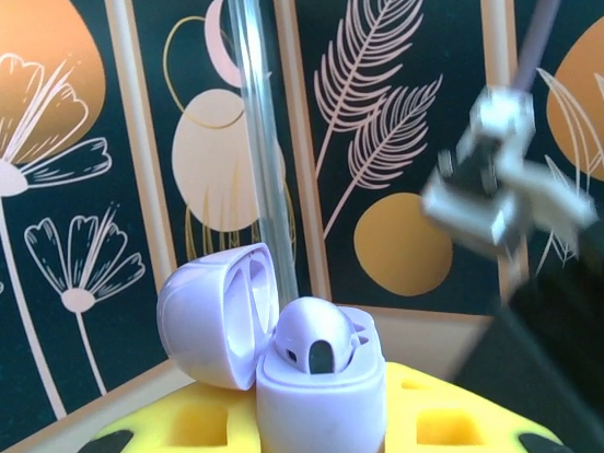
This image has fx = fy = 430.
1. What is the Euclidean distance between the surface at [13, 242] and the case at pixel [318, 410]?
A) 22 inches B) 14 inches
A
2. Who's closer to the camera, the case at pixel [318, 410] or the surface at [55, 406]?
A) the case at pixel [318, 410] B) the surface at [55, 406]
A
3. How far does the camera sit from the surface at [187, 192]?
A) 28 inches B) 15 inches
A
